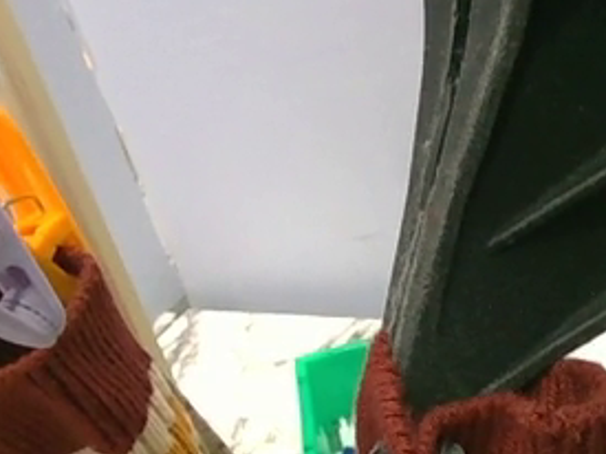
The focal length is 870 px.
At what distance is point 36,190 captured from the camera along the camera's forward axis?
0.803ft

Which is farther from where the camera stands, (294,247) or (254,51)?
(294,247)

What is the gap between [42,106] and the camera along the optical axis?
46.0cm

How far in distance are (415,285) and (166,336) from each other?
869 mm

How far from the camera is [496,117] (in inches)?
5.63

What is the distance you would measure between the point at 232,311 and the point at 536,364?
0.86m

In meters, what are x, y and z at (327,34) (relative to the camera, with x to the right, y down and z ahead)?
(0.025, -0.174, 0.829)

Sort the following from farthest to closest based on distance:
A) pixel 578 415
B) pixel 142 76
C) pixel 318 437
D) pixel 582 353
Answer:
pixel 142 76
pixel 582 353
pixel 318 437
pixel 578 415

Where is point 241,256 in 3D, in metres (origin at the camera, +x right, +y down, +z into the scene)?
(-0.067, 0.035, 1.007)

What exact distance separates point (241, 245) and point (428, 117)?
0.84 metres

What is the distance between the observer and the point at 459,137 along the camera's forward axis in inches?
5.69

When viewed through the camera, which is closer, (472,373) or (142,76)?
(472,373)

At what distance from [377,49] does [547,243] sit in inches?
26.90

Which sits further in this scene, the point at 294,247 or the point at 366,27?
the point at 294,247

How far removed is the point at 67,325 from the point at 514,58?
0.450 ft

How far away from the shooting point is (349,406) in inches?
28.72

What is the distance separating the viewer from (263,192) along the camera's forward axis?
0.95 meters

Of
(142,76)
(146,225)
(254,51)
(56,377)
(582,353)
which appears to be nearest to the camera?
(56,377)

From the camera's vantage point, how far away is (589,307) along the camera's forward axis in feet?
0.50

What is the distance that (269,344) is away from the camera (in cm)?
91.5

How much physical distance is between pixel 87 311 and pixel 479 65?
131 millimetres

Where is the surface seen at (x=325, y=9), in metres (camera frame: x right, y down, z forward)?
(0.023, -0.192, 0.818)

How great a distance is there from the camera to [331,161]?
2.926 feet
